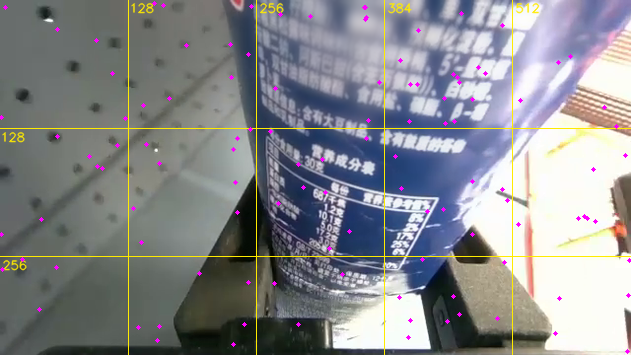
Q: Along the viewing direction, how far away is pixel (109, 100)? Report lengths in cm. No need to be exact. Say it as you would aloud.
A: Seventeen centimetres
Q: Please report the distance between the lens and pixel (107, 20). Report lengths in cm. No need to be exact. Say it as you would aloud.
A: Fifteen centimetres
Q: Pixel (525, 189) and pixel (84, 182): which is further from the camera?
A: Pixel (525, 189)
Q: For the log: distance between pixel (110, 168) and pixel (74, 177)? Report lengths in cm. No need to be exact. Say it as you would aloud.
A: Two centimetres
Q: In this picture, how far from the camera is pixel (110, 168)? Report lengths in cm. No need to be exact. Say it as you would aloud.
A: Nineteen centimetres
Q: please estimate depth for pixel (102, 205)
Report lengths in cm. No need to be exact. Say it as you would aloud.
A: Nineteen centimetres
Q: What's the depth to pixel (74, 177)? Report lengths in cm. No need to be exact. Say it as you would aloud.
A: Seventeen centimetres
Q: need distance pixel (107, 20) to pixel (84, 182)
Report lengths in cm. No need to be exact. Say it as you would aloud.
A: Nine centimetres
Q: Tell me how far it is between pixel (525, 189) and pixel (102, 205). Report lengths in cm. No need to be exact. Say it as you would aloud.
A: Thirty-five centimetres
